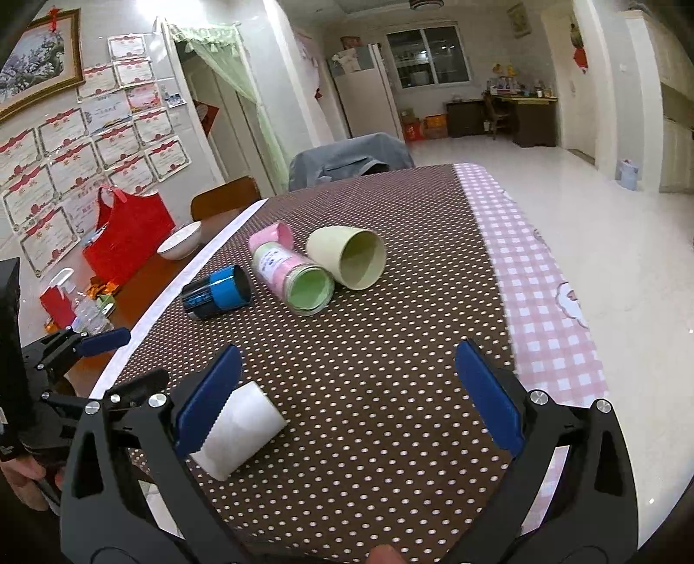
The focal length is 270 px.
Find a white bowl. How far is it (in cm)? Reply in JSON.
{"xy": [184, 241], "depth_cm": 66.5}
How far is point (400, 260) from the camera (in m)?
0.386
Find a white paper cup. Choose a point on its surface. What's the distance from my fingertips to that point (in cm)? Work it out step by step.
Where the fingertips would meet: pixel (350, 342), depth ≈ 12.9 cm
White paper cup: pixel (352, 257), depth ≈ 38.4 cm
Forward = object depth - fingertip depth = 38.4 - 12.9 = 25.5 cm
Right of the fingertips ≈ 0.5 cm
Down from the fingertips ≈ -5.2 cm
Total distance = √(forward² + right² + down²) = √(25.5² + 0.5² + (-5.2)²) = 26.0 cm
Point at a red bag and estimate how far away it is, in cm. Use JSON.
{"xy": [138, 224], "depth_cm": 81.5}
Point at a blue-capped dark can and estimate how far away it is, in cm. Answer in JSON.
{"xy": [225, 290], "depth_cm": 36.5}
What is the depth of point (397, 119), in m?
3.279
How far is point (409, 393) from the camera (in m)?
0.220
